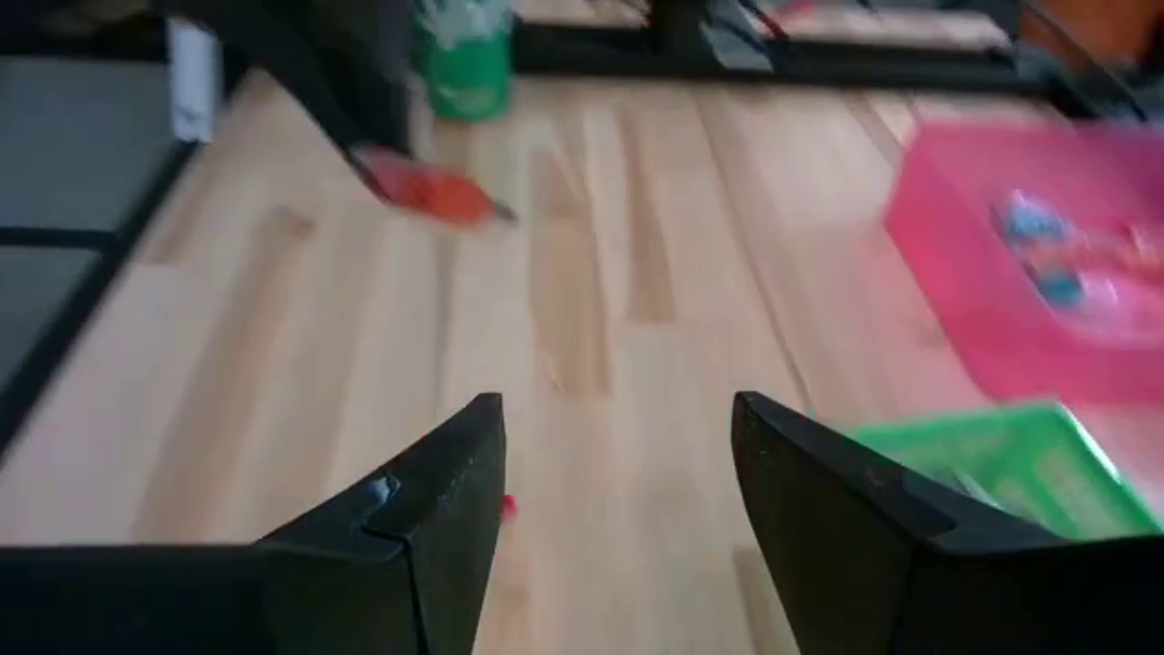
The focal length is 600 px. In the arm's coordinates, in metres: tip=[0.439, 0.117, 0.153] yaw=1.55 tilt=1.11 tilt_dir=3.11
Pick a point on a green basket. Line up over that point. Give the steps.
Green basket: at (1015, 455)
Where the gripper would land: below the image
Error right in the image ≈ 0.186 m
Error up in the image ≈ 0.075 m
Image right, in the arm's axes = (cos(yaw), sin(yaw)) = (cos(1.55), sin(1.55)) = (0.021, 1.000)
Image up, in the arm's axes = (-sin(yaw), cos(yaw)) = (-1.000, 0.021)
Move = error right * image right + error up * image up = 0.186 * (0.021, 1.000) + 0.075 * (-1.000, 0.021) = (-0.071, 0.188) m
New position = tip + move = (0.439, 0.117) + (-0.071, 0.188) = (0.368, 0.305) m
Distance to move = sqrt((-0.071)^2 + 0.188^2) = 0.201 m
Lined up before the move (within 0.02 m)? 0.201 >= 0.02, so no
